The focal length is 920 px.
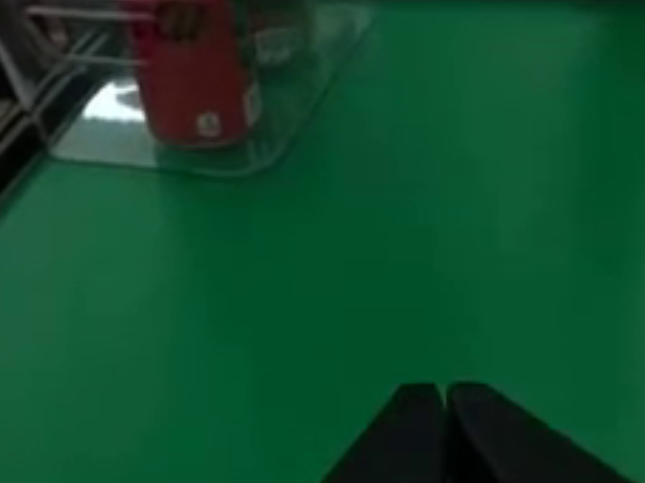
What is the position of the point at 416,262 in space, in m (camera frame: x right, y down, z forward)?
(0.044, 0.010, 0.434)

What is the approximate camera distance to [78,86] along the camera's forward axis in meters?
0.520

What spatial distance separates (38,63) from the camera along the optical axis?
50.6 cm

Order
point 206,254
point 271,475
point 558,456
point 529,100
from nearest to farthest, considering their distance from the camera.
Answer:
point 558,456, point 271,475, point 206,254, point 529,100

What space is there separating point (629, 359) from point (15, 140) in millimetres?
360

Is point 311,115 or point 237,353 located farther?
point 311,115

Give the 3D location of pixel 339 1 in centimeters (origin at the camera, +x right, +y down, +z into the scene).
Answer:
(1.2, -15.9, 61.6)

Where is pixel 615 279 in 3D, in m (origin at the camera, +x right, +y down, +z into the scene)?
(0.132, 0.017, 0.410)

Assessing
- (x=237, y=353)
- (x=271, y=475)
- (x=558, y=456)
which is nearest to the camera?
(x=558, y=456)

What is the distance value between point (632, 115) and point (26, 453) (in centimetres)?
36.8

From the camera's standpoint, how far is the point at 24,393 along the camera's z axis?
388mm

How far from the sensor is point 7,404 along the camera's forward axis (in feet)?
1.261

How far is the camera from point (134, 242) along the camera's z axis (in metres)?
0.468

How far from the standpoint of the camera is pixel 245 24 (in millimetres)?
484

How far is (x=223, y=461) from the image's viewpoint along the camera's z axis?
1.144 feet

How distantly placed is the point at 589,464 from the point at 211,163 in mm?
440

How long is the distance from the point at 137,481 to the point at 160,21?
0.231 meters

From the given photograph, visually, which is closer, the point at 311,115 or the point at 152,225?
the point at 152,225

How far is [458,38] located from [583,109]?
0.404 ft

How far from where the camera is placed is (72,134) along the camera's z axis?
0.537 meters

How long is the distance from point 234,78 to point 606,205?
7.98 inches

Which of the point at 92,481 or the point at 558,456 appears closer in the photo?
the point at 558,456

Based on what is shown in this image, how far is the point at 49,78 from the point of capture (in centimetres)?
51.3
